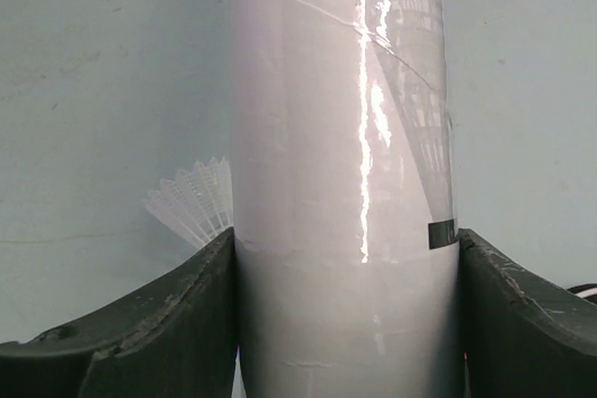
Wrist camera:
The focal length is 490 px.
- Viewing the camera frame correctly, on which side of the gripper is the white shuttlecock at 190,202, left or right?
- Left.
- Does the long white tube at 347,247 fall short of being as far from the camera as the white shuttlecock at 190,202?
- Yes.
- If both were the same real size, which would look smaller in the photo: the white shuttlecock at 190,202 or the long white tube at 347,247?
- The white shuttlecock.
